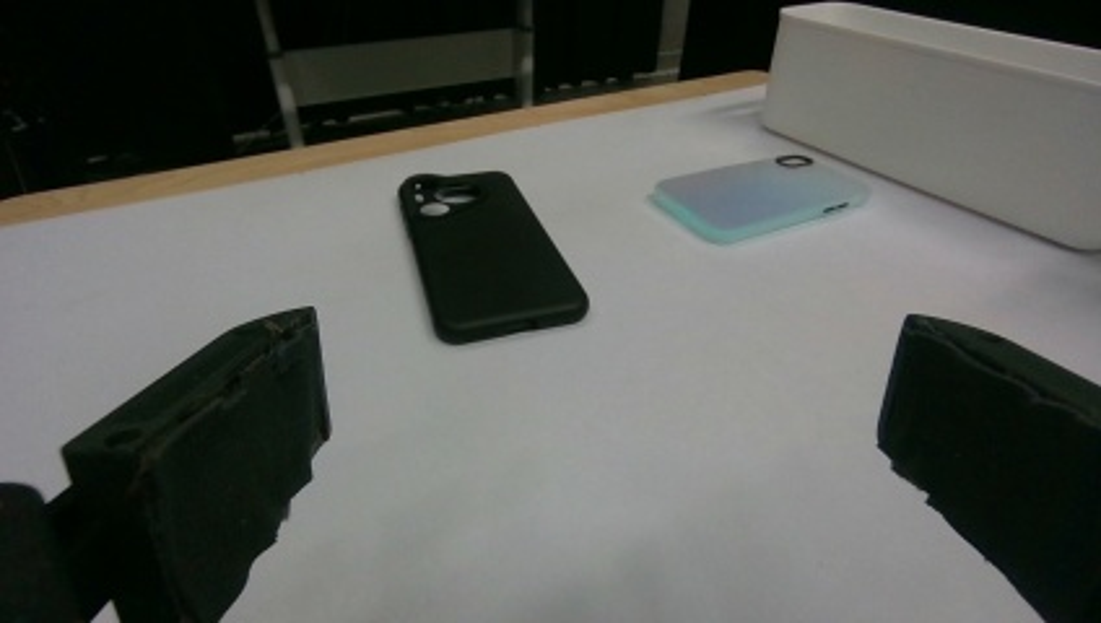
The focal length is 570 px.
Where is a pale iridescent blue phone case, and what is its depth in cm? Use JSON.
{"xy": [759, 198], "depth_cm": 37.7}
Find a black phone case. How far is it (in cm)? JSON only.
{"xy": [489, 255], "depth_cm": 30.9}
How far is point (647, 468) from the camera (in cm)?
21.4
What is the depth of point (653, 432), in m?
0.23
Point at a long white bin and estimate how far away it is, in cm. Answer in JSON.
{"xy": [943, 110], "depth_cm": 37.7}
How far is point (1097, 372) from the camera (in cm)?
26.9
